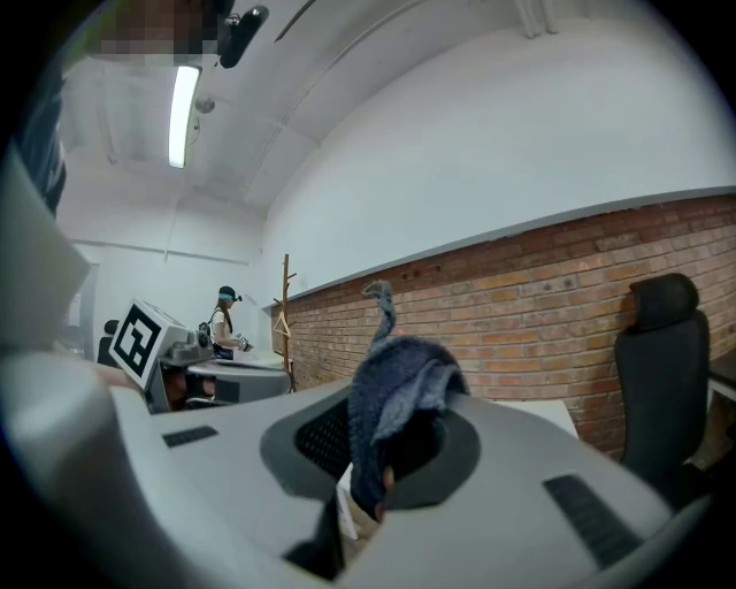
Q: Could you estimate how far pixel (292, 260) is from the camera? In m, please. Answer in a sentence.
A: The camera is 1.642m from pixel (292, 260).
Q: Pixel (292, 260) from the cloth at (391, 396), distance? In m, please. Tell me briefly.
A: Roughly 1.817m.
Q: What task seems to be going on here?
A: Someone seems to be handling a dark blue-grey cloth, perhaps to wipe or fold it.
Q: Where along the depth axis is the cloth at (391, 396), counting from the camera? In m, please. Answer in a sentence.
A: It's about 0.070m away.
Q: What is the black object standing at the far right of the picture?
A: It is an office chair with a headrest.
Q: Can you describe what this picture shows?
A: A fisheye view of a white-walled room with a brick lower wall shows a dark blue-grey cloth held up in front of the camera, with a black office chair on the right and a person wearing headgear in the background near a wooden coat stand.
